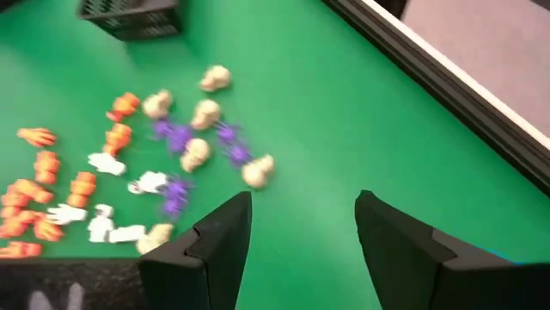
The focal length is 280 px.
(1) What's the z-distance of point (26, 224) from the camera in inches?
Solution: ~11.1 inches
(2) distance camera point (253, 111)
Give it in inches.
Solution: ~11.9 inches
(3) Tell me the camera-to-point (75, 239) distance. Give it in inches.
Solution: ~10.8 inches
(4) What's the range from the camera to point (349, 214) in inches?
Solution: ~9.9 inches
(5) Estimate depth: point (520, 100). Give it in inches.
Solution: ~43.0 inches
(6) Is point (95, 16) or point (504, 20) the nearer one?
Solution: Point (95, 16)
